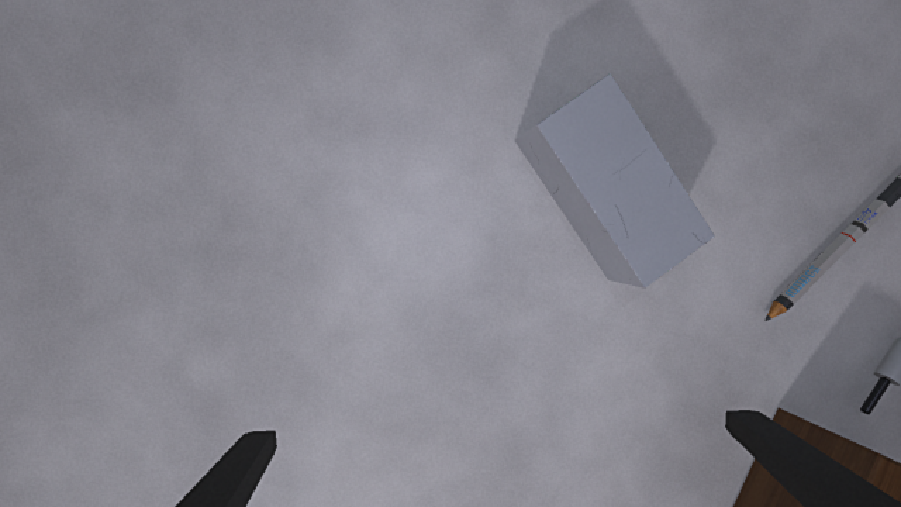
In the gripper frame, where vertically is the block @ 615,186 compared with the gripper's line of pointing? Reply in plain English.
In the gripper frame, the block @ 615,186's up/down displacement from the approach line is 0.042 m up.
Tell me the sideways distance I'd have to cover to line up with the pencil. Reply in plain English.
For the fingers to line up with the pencil, the hand should shift 0.158 m right.
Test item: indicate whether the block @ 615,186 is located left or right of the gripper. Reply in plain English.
To line up with the block @ 615,186, the gripper must shift right.
